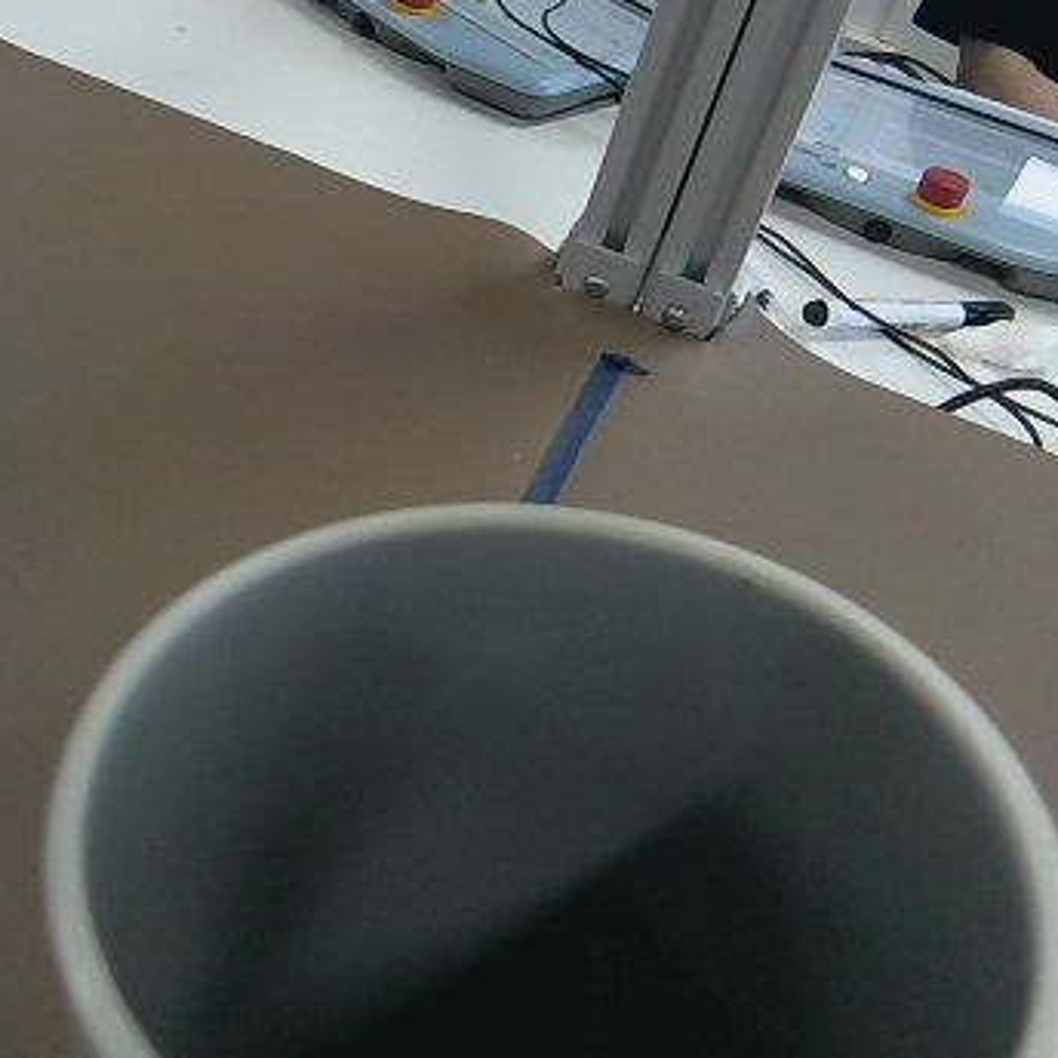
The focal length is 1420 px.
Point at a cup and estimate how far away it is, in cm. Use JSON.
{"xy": [465, 788], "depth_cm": 16.5}
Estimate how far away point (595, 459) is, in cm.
48.2
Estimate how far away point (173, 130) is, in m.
0.614
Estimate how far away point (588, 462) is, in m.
0.479
